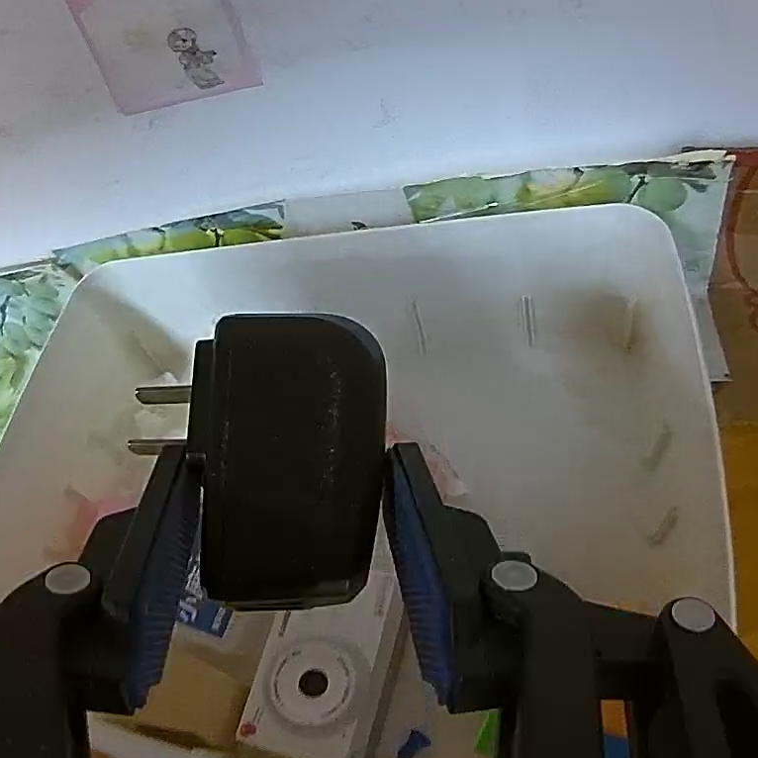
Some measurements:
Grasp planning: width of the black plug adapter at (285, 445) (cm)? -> approximately 3.7cm
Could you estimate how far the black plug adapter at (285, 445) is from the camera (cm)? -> approximately 11.2cm
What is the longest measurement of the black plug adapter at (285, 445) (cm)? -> approximately 5.7cm
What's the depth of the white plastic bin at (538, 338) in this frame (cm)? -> approximately 30.3cm
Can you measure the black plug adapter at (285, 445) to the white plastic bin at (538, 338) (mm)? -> approximately 232mm
